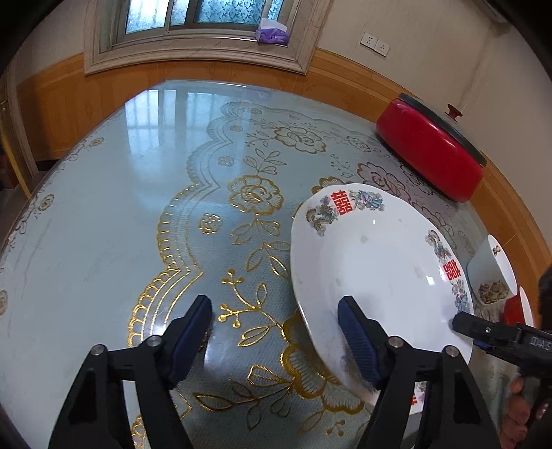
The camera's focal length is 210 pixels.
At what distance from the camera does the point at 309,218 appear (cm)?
about 14.6 cm
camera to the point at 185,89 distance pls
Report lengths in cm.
about 36.5 cm
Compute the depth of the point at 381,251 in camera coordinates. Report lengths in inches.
about 7.2 in
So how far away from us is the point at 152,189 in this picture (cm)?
about 17.3 cm
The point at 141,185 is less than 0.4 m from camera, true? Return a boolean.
true
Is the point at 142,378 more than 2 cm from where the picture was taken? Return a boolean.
true
